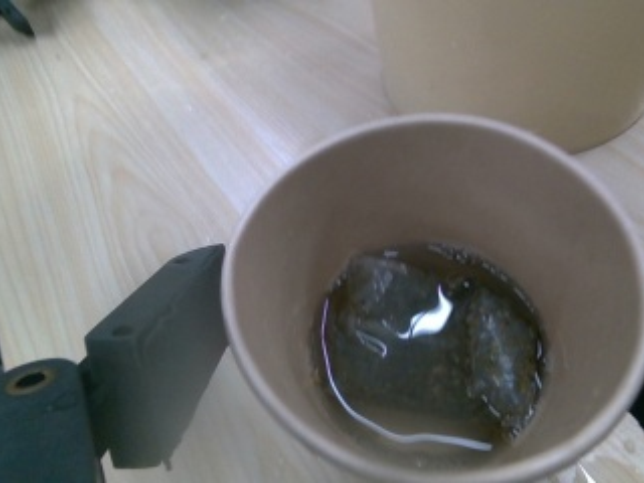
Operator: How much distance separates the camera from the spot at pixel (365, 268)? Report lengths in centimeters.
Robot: 10.1
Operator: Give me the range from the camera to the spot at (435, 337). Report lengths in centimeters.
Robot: 10.5
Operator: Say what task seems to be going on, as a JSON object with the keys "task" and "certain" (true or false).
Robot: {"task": "handling a paper cup with a gripper", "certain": false}
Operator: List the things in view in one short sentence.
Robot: A brown paper cup holding dark liquid, soaked dark lumps and a white string is in view, with a black gripper finger, part of another tan container and a light wooden surface.
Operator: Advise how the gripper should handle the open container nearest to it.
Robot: Grip it gently by the side and keep it upright so the liquid inside doesn't spill.
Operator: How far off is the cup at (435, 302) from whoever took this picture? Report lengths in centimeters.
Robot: 9.7
